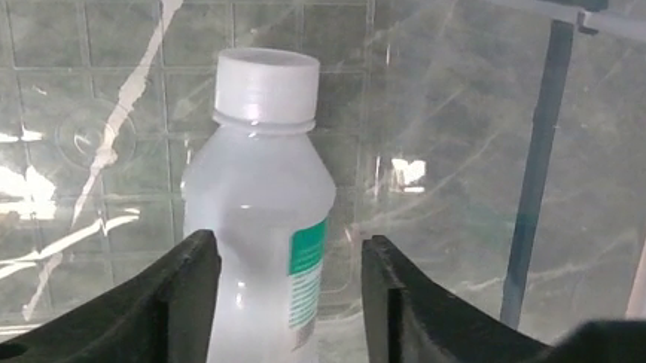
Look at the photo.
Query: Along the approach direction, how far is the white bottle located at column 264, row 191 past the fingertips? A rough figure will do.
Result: 1 cm
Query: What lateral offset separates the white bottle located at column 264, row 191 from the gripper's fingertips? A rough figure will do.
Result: 1 cm to the left
